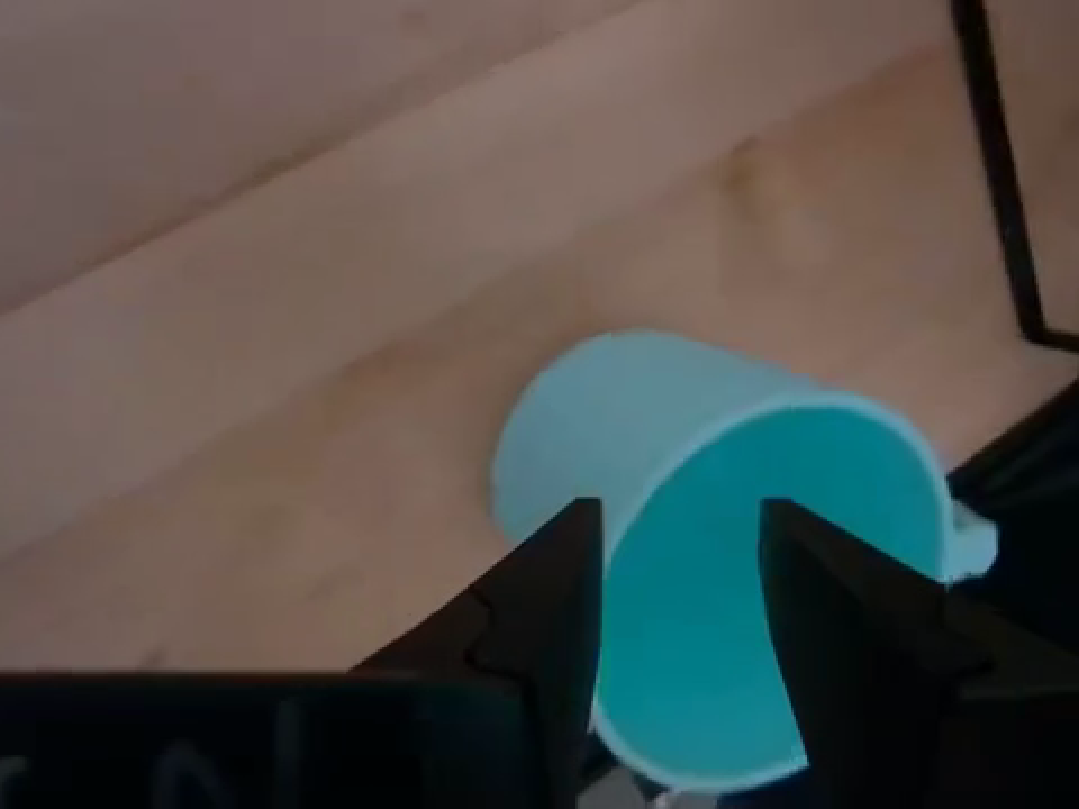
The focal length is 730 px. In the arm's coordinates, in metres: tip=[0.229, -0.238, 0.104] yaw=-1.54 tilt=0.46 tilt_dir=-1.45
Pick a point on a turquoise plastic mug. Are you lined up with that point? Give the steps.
Turquoise plastic mug: at (664, 425)
Going straight down, the gripper lands at: (578, 453)
Error right in the picture ≈ 0.013 m
Error up in the picture ≈ 0.008 m
Picture right, in the arm's axes = (cos(yaw), sin(yaw)) = (cos(-1.54), sin(-1.54)) = (0.031, -1.000)
Picture up, in the arm's axes = (-sin(yaw), cos(yaw)) = (1.000, 0.031)
Move = error right × picture right + error up × picture up = 0.013 × (0.031, -1.000) + 0.008 × (1.000, 0.031) = (0.008, -0.013) m
Target = tip + move = (0.229, -0.238) + (0.008, -0.013) = (0.237, -0.251) m
Length of the move = √(0.008² + (-0.013)²) = 0.015 m
Lined up (within 0.02 m)? 0.015 < 0.02, so yes
